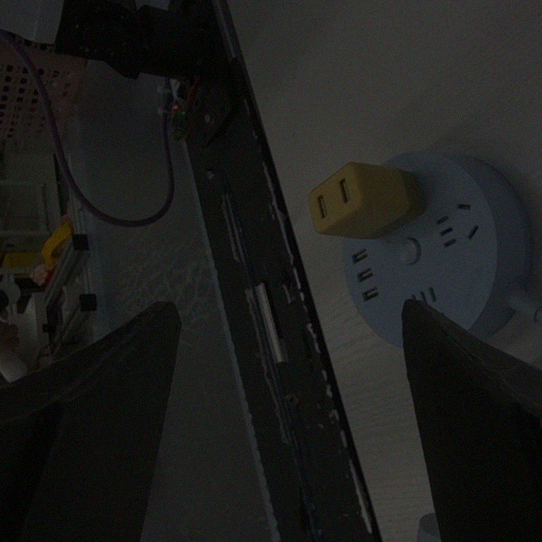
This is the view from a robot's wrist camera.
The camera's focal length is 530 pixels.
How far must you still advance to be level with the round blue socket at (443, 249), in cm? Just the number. 8.8
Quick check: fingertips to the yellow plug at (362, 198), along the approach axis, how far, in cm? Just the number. 9.6
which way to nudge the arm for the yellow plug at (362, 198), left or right right
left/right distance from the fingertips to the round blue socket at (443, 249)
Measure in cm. 7.8 right
